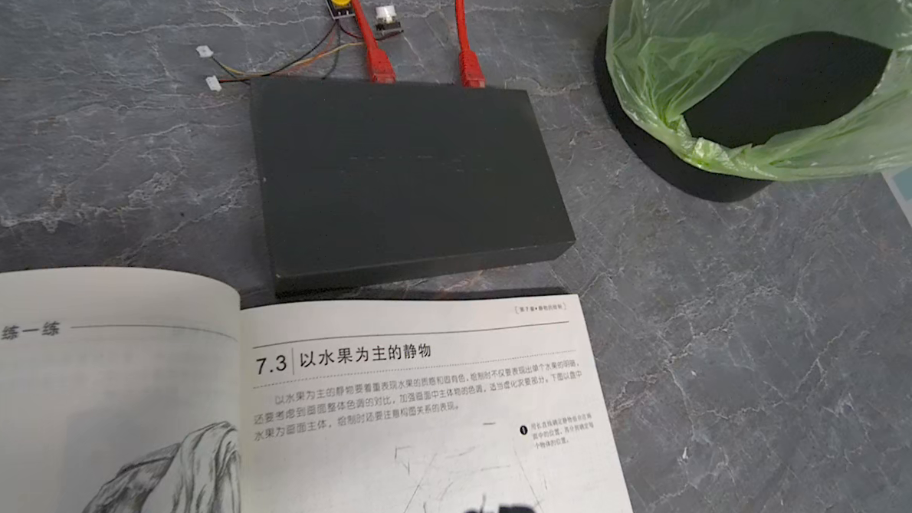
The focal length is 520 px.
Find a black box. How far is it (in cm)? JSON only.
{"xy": [404, 174], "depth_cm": 26.6}
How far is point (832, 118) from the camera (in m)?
0.282
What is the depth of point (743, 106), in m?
0.299
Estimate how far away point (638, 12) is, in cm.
27.8
